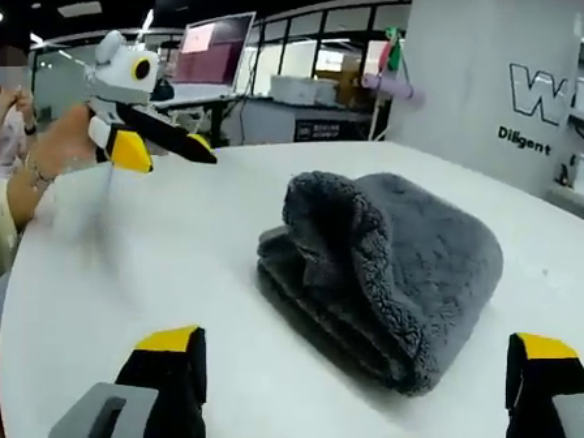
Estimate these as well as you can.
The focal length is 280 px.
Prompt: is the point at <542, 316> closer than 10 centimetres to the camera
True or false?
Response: false

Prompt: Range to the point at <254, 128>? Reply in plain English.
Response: From the lens, the point at <254, 128> is about 259.9 centimetres away.

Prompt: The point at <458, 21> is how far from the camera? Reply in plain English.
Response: The estimated depth of the point at <458, 21> from the camera is 174.5 centimetres.

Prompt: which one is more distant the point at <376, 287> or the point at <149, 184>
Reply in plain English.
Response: In terms of distance to the camera, between the point at <376, 287> and the point at <149, 184> the larger belongs to the point at <149, 184>.

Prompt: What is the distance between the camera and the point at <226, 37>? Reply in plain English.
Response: The z-distance from the camera to the point at <226, 37> is 67.2 centimetres.

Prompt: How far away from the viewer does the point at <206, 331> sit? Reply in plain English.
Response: The distance between the lens and the point at <206, 331> is 19.4 centimetres.

